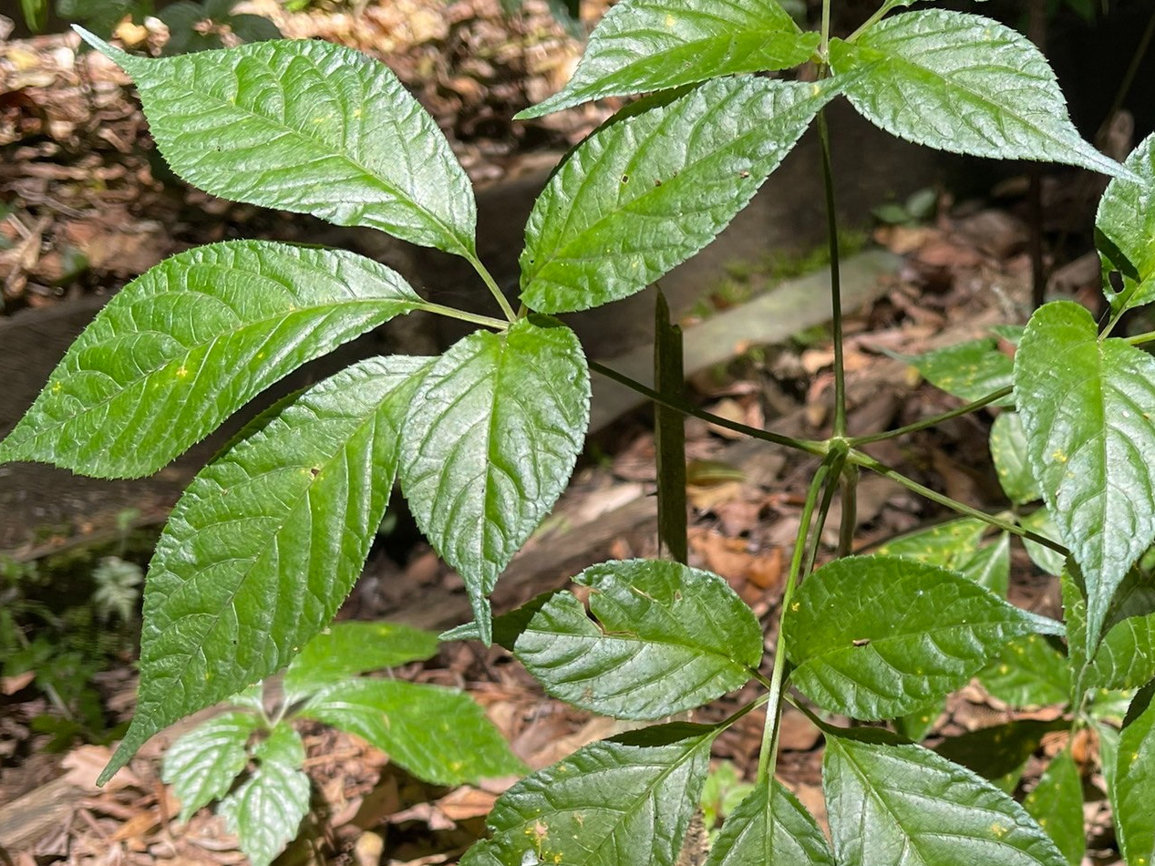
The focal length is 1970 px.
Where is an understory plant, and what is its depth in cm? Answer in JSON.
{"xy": [332, 697], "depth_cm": 68.9}
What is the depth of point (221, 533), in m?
0.381
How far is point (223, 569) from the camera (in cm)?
37.9
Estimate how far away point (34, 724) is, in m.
0.883
